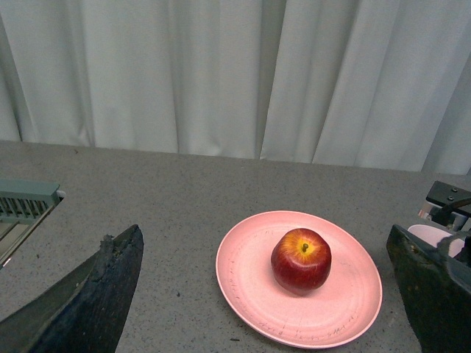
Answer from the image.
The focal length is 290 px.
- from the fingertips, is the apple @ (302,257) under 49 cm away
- Yes.
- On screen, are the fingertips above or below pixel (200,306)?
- Above.
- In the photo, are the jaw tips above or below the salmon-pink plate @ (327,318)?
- Above.
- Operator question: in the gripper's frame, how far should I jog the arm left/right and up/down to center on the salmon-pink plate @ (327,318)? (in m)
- Right by 0.109 m / down by 0.271 m.
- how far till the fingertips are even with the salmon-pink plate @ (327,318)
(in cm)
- 15.6 cm.
